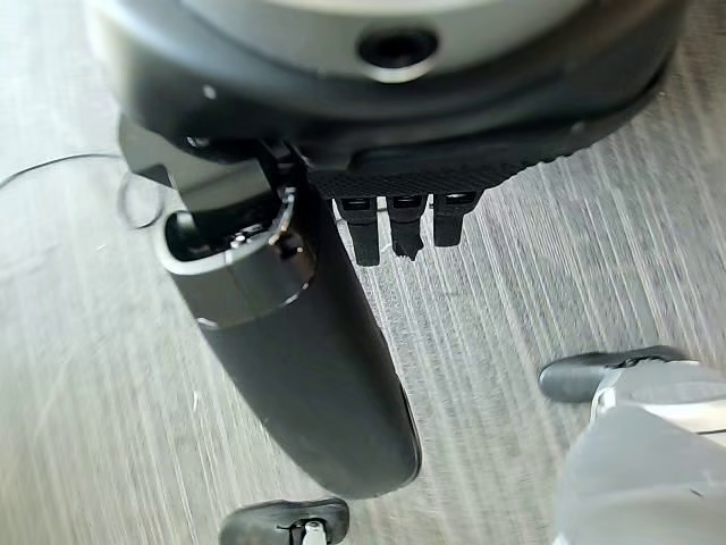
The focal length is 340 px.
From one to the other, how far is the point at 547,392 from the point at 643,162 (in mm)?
390

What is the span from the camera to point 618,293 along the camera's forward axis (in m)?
0.532

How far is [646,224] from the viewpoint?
0.527 meters

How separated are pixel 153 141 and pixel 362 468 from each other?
9.5 cm

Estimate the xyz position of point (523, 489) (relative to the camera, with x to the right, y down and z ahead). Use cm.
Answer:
(26.1, 32.9, 55.2)

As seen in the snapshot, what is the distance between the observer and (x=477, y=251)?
1.926 feet

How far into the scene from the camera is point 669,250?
0.518 metres

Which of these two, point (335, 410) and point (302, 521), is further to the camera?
point (302, 521)

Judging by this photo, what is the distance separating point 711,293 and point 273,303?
692 millimetres

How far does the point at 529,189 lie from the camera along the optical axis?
1.874ft

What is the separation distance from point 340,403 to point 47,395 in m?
1.061

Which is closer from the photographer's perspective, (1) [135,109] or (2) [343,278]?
(1) [135,109]

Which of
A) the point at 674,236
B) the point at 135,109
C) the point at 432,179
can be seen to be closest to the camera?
the point at 135,109

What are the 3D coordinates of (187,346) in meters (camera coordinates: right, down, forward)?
(-0.364, 0.128, 0.715)

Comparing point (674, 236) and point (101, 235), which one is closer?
point (674, 236)

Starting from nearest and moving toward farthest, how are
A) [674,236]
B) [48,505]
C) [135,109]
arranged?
[135,109] → [674,236] → [48,505]

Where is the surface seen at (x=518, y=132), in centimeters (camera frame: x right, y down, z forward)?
(2.4, -2.4, 5.3)

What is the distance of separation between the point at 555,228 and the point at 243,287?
0.606m

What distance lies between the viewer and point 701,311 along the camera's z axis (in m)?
0.505

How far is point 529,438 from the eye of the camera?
1.816 ft

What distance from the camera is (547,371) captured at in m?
0.548

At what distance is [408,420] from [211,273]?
77mm

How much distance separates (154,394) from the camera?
729 millimetres
